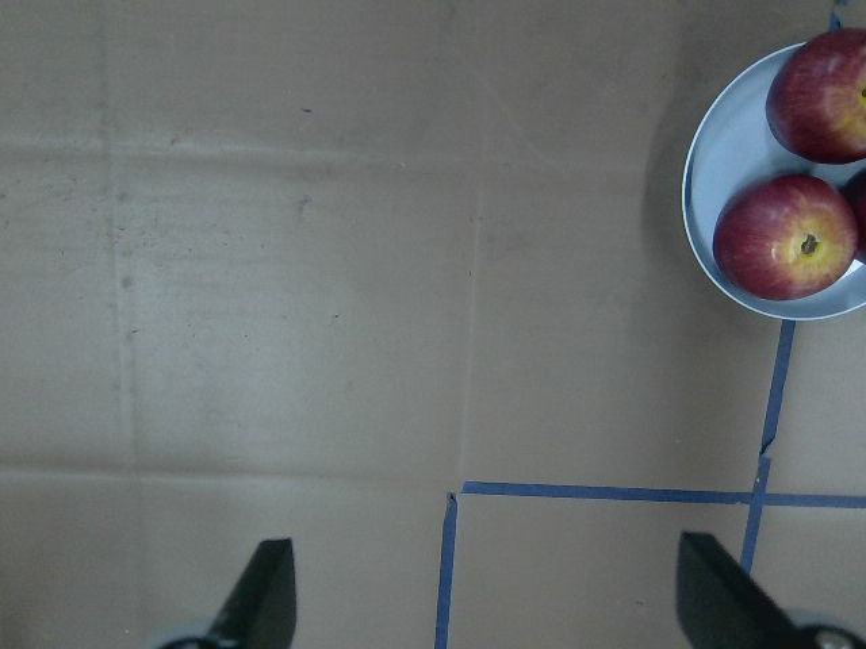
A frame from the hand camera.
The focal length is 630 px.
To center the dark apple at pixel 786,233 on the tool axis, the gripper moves 19.8 centimetres to the right and 9.3 centimetres up.
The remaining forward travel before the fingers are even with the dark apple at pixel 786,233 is 22.3 centimetres.
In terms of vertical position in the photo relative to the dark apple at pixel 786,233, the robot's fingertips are further down.
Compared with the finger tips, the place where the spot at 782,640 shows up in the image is lower.
